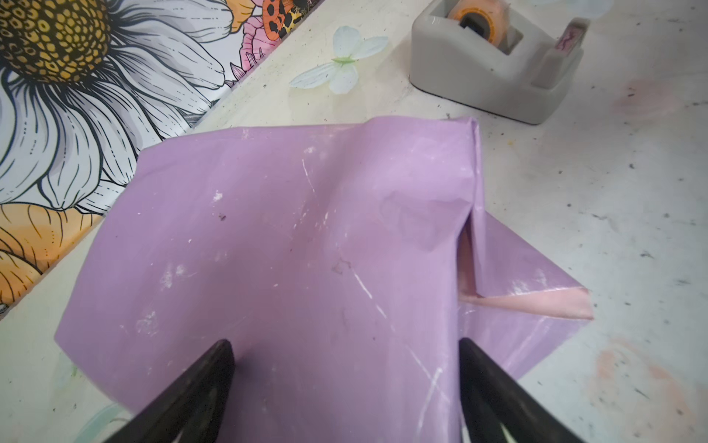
sideways and up-down fingertip shift to the tape dispenser located at (459, 69)	right by 9.1 centimetres and up by 9.4 centimetres
forward distance from the gripper tips along the approach axis to the tape dispenser located at (459, 69)	15.5 centimetres
